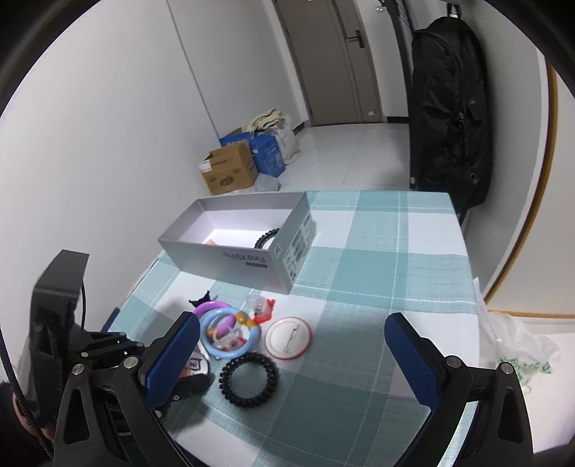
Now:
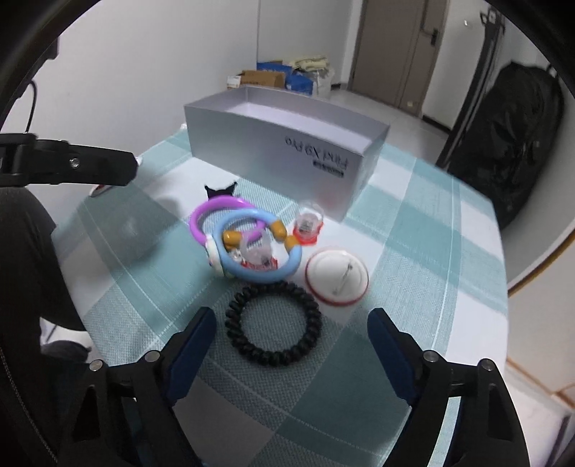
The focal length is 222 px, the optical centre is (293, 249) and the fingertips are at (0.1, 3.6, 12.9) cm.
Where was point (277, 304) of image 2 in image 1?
[248, 368]
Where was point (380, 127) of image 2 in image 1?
[296, 198]
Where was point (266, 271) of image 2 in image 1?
[236, 349]
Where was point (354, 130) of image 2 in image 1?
[282, 207]
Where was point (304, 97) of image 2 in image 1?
[241, 196]
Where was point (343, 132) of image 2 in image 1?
[277, 212]
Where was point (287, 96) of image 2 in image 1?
[227, 200]
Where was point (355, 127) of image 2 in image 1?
[283, 204]
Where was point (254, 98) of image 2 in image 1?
[208, 207]
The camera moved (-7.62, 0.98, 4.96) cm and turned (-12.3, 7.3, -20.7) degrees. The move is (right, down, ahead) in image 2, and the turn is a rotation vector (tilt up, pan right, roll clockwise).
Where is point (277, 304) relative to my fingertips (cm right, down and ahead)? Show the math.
Match in image 1: (248, 368)
Lens distortion: too large to triangulate
Estimated depth ≈ 12.6 cm
Right of the camera = (x - centre x) * depth / focal length = (277 - 293) * 12.6 / 222 = -0.9 cm
Down from the camera = (y - centre y) * depth / focal length = (304 - 249) * 12.6 / 222 = 3.1 cm
From the fingertips = (right, down, depth) - fingertips = (-0.9, 3.1, 12.6) - (0.1, 3.6, 12.9) = (-1.0, -0.5, -0.3) cm
Between the fingers? yes
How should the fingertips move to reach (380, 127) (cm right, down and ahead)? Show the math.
Match in image 1: (296, 198)
Lens distortion: too large to triangulate
Estimated depth ≈ 17.8 cm
Right of the camera ≈ 8.4 cm
Down from the camera ≈ -11.7 cm
From the fingertips = (right, down, depth) - fingertips = (8.4, -11.7, 17.8) - (0.1, 3.6, 12.9) = (8.3, -15.3, 4.9) cm
Between the fingers? no
